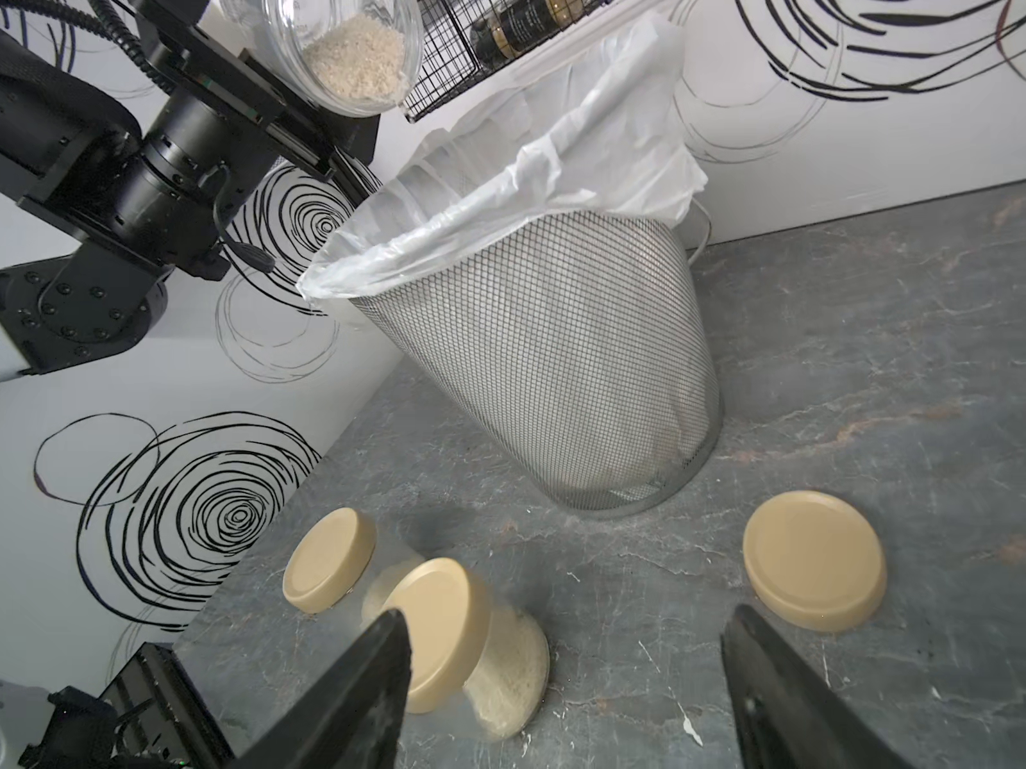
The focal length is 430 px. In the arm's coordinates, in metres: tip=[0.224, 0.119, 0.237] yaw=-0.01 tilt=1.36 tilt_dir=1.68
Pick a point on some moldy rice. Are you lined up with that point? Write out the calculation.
Moldy rice: pixel (365, 60)
Going straight down, the gripper lands: below the image
Error right in the image: about -0.077 m
Error up in the image: about 0.268 m
Image right, in the arm's axes = (cos(yaw), sin(yaw)) = (cos(-0.01), sin(-0.01)) = (1.000, -0.010)
Image up, in the arm's axes = (-sin(yaw), cos(yaw)) = (0.010, 1.000)
Move = error right * image right + error up * image up = -0.077 * (1.000, -0.010) + 0.268 * (0.010, 1.000) = (-0.074, 0.269) m
Goal = tip + move = (0.224, 0.119) + (-0.074, 0.269) = (0.150, 0.388) m
Length of the move = sqrt((-0.074)^2 + 0.269^2) = 0.279 m
Lined up (within 0.02 m)? 0.279 >= 0.02, so no
